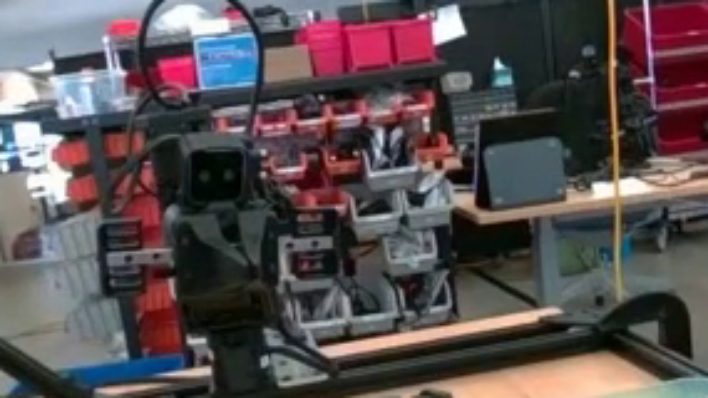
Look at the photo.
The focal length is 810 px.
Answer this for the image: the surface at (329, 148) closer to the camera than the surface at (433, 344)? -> no
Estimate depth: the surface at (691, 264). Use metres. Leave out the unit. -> 4.67
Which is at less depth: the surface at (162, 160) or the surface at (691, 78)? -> surface at (162, 160)
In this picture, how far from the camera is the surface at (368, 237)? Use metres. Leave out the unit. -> 2.39
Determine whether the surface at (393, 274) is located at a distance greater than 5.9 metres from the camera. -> no
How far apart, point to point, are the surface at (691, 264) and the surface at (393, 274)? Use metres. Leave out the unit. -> 2.87
